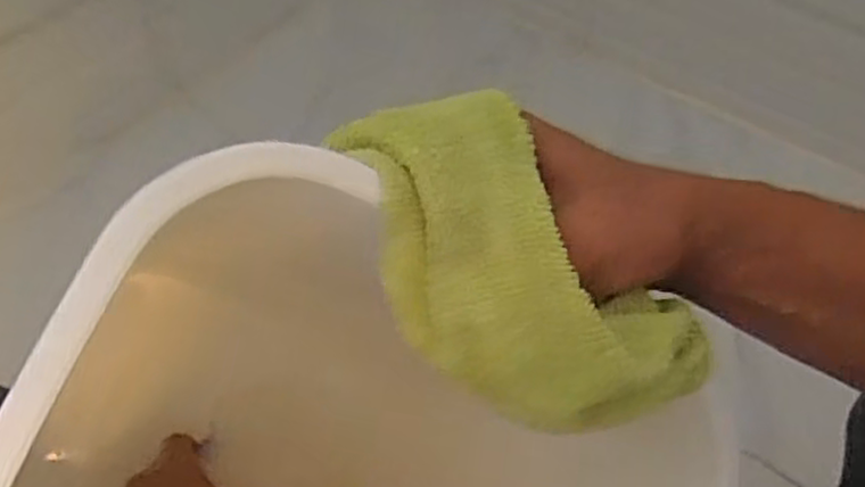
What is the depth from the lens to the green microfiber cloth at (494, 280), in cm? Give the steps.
Edges: (374, 114), (632, 418)
Physical size parallel to the image plane ≈ 12.9 cm
Apparent size = sqrt((632 - 374)^2 + (418 - 114)^2) = 399 px
Focal length ≈ 820 px
Depth = focal length * physical size / apparent size = 820 * 12.9 / 399 = 26.5 cm
